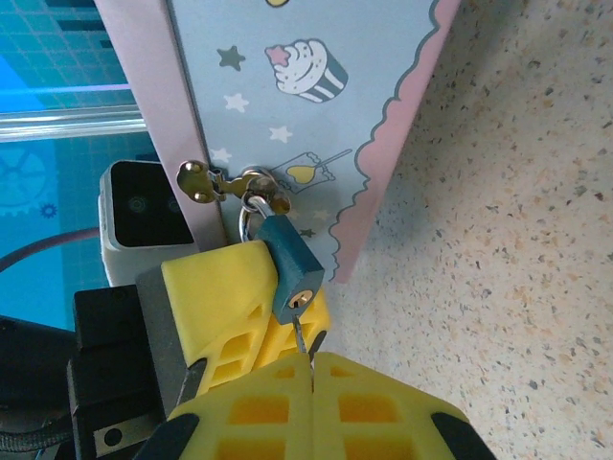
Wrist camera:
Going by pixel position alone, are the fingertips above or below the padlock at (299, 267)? below
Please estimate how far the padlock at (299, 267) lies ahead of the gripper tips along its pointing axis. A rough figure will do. 21 mm
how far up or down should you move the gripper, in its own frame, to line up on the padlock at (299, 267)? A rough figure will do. up 18 mm
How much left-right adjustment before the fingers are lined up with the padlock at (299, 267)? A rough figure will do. left 4 mm
